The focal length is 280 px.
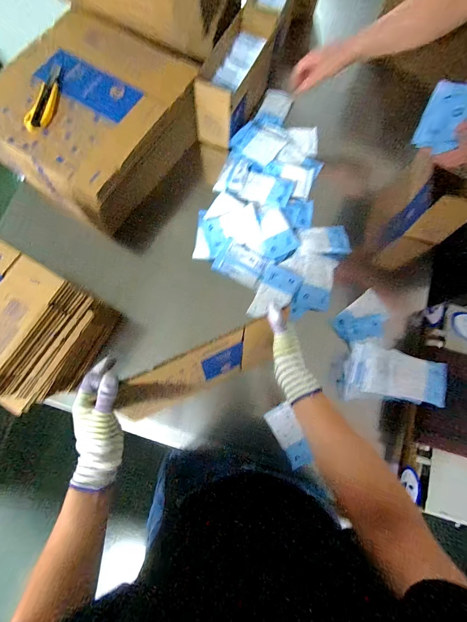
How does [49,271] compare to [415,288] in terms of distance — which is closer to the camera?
[49,271]

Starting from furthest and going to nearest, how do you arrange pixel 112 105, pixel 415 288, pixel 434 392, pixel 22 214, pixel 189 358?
pixel 415 288 > pixel 22 214 > pixel 112 105 > pixel 434 392 > pixel 189 358

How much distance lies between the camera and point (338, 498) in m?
0.38

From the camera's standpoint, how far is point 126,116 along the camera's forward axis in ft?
2.16

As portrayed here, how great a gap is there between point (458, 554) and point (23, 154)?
1173 mm

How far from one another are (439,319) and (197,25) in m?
0.94

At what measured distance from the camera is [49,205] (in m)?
0.74

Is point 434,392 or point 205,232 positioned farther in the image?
point 205,232

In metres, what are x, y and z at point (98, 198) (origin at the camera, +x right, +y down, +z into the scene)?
(-0.297, -0.248, 0.620)

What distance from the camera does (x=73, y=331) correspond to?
541 mm

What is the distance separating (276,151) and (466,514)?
0.89 meters

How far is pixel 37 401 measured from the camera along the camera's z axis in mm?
540

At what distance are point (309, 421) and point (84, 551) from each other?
13.36 inches

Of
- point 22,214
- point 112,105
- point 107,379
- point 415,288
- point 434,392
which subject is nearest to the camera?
point 107,379

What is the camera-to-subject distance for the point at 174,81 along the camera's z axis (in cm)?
80.1

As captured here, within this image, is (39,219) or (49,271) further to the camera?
(39,219)

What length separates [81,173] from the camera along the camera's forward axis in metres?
0.62

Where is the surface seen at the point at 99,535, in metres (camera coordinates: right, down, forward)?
(-0.175, 0.293, 0.368)

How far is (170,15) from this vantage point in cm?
70.5

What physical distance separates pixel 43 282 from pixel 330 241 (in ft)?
2.08

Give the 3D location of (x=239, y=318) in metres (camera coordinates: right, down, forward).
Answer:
(0.016, 0.020, 0.721)

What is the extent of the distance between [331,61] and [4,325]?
0.92 m

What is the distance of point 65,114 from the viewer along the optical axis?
65.7cm
